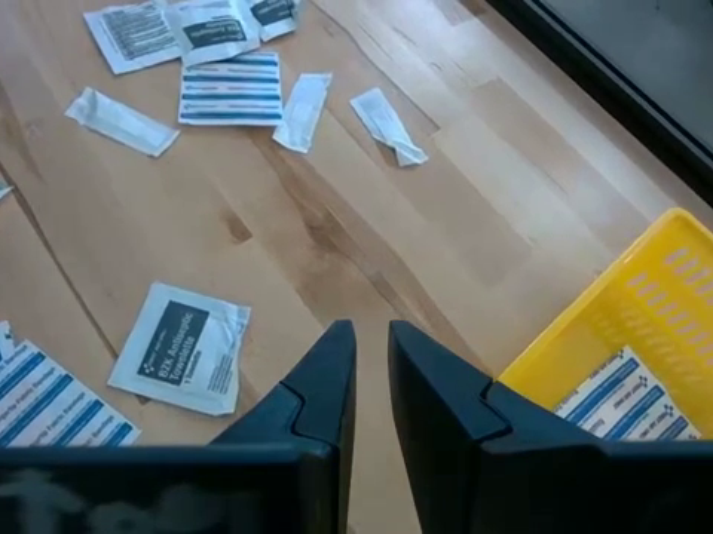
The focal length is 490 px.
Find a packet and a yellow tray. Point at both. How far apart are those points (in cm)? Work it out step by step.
Packet: pixel (214, 24), depth ≈ 31.2 cm
Yellow tray: pixel (681, 303), depth ≈ 25.6 cm
Offset in the image plane ≈ 31.6 cm
Depth offset = 31.2 - 25.6 = 5.6 cm
Total distance = √(offset in the image plane² + depth offset²) = √(31.6² + 5.6²) = 32.1 cm
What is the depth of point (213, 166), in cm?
26.7
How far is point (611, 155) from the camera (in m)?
0.330
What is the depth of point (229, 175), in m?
0.266
